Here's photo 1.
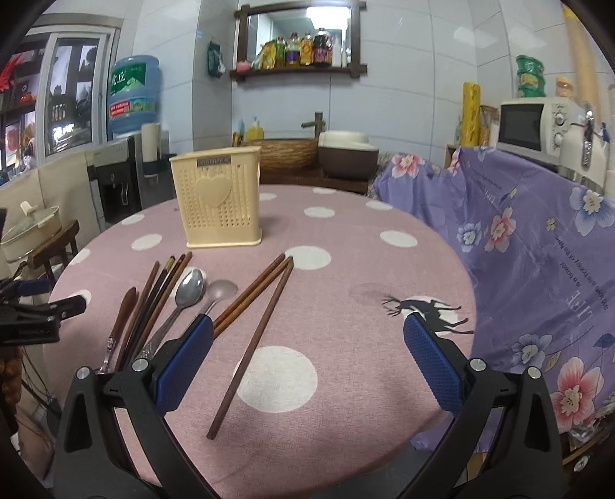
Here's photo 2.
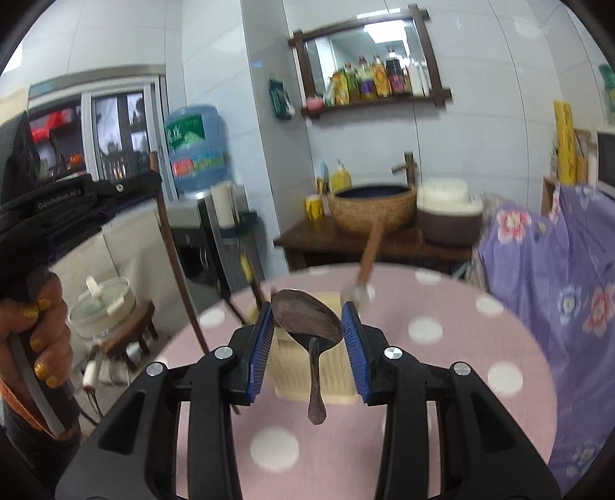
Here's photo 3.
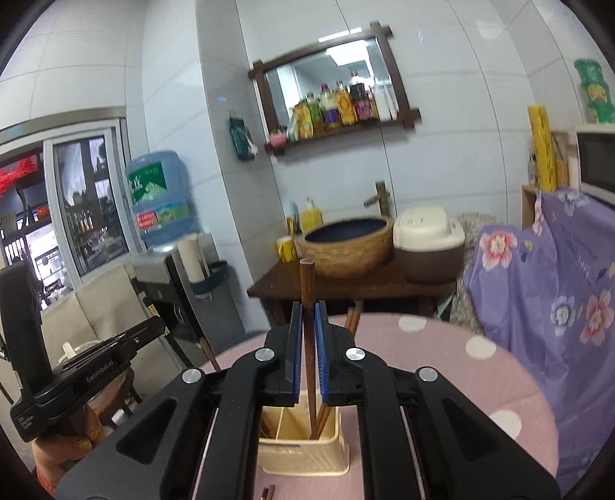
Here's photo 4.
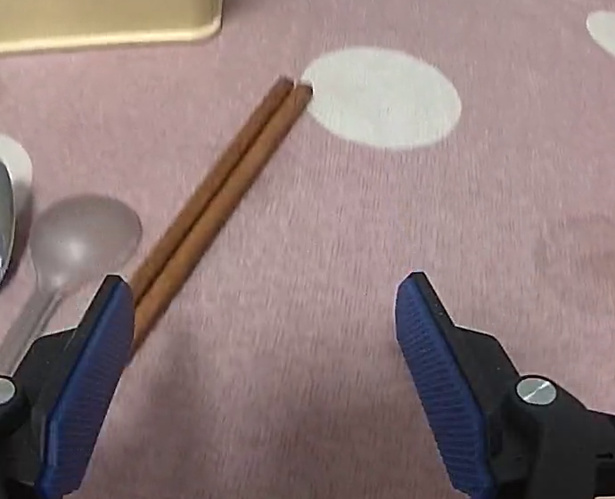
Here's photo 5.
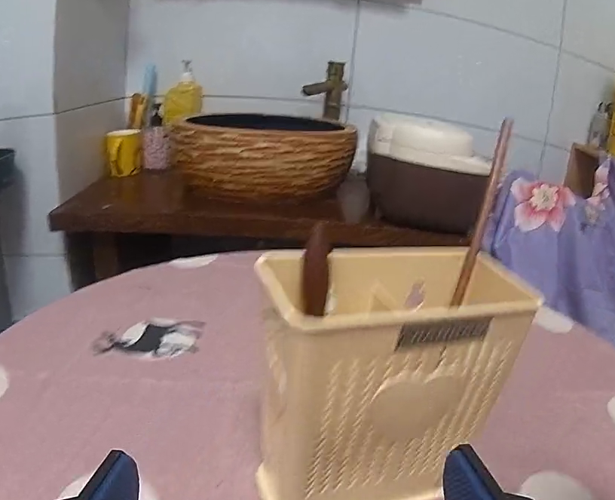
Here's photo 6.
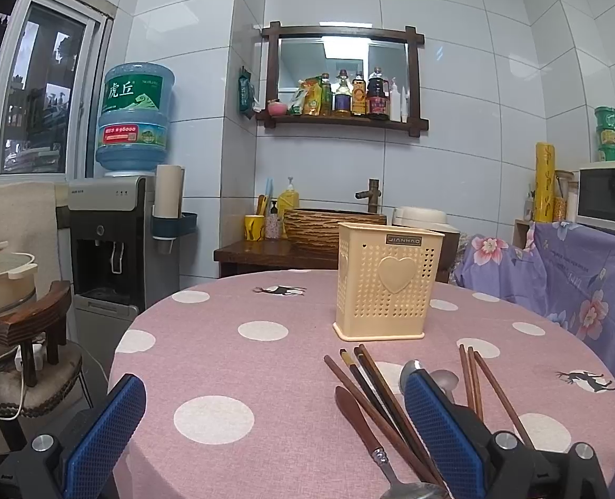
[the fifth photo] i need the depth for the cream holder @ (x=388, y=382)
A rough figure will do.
approximately 206 mm
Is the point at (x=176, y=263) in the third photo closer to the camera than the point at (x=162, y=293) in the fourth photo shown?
no
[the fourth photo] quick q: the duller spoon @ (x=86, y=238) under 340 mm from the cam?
yes
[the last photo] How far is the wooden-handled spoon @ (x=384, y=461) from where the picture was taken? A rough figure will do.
approximately 198 mm
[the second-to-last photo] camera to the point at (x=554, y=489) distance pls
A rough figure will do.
approximately 281 mm
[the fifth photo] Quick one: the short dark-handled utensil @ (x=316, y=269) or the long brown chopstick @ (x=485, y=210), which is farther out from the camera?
the long brown chopstick
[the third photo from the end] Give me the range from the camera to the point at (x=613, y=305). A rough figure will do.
approximately 168 mm
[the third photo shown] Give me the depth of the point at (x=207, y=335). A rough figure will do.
approximately 909 mm
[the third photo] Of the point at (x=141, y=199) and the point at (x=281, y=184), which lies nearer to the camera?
the point at (x=141, y=199)
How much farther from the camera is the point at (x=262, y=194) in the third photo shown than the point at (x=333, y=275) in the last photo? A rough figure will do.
304 mm
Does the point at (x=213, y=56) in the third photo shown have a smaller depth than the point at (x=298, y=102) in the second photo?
yes
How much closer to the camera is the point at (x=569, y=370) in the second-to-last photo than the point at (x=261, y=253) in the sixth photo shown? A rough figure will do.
616 mm
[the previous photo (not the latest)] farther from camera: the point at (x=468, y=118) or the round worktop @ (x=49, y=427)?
the point at (x=468, y=118)
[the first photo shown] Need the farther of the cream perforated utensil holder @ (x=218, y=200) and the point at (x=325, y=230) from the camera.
the point at (x=325, y=230)
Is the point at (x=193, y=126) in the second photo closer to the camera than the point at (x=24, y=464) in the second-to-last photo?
no
